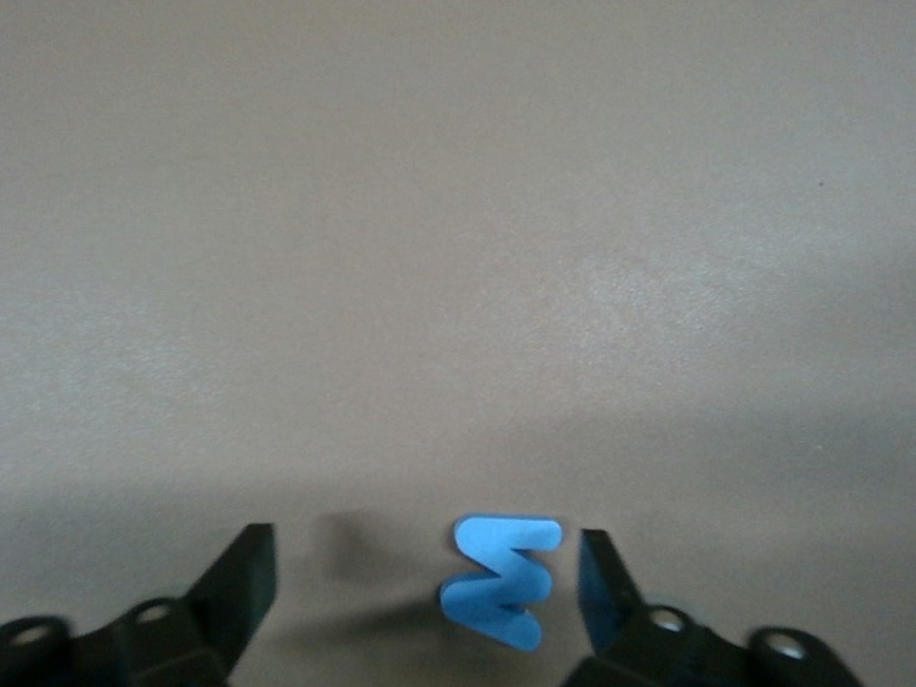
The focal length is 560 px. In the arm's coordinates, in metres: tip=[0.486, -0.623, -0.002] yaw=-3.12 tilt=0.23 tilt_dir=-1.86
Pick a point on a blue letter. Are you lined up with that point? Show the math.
Blue letter: pixel (500, 580)
Going straight down, the gripper lands at: (427, 555)
Gap right in the image ≈ 0.021 m
Gap up in the image ≈ -0.006 m
Image right, in the arm's axes = (cos(yaw), sin(yaw)) = (cos(-3.12), sin(-3.12)) = (-1.000, -0.022)
Image up, in the arm's axes = (-sin(yaw), cos(yaw)) = (0.022, -1.000)
Move = gap right × image right + gap up × image up = 0.021 × (-1.000, -0.022) + (-0.006) × (0.022, -1.000) = (-0.021, 0.006) m
Goal = tip + move = (0.486, -0.623) + (-0.021, 0.006) = (0.465, -0.617) m
Distance to move = √((-0.021)² + 0.006²) = 0.022 m
Lined up (within 0.02 m)? 0.022 ≥ 0.02, so no
